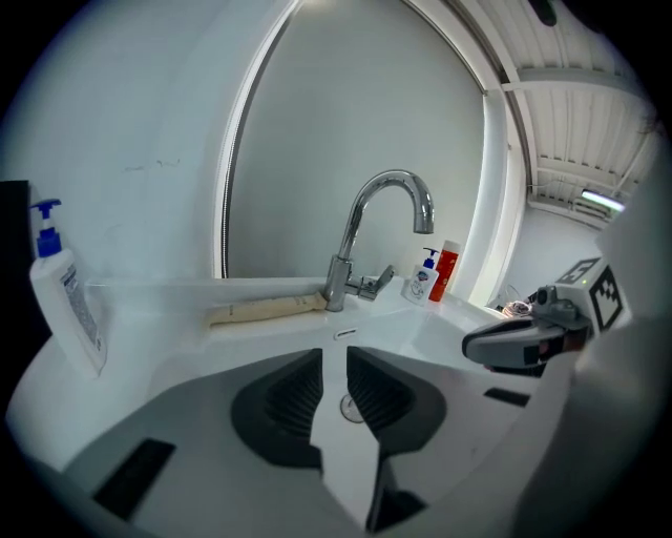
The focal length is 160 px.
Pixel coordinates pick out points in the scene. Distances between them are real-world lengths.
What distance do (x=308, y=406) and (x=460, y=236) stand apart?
52.53 inches

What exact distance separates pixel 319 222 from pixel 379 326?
0.323 metres

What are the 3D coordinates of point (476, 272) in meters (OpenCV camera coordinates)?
(1.151, 0.025, 1.053)

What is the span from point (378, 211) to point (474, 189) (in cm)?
104.8

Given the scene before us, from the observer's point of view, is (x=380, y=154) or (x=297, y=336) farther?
(x=380, y=154)

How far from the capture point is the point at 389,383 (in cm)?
6.2

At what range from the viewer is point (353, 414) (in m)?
0.236

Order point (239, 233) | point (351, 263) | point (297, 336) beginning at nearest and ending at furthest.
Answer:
point (297, 336)
point (351, 263)
point (239, 233)

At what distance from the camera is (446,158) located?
0.636 metres

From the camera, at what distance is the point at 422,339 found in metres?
0.405

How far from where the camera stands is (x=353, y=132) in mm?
394

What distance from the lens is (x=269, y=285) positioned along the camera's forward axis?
284 millimetres

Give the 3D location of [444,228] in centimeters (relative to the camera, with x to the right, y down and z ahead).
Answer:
(64.3, -24.3, 81.6)

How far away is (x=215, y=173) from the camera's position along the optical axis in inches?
9.56

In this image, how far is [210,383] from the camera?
2.10 inches

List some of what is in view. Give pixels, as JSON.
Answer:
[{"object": "bottle", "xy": [65, 301]}]

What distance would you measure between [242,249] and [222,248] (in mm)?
52

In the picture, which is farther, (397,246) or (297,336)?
(397,246)
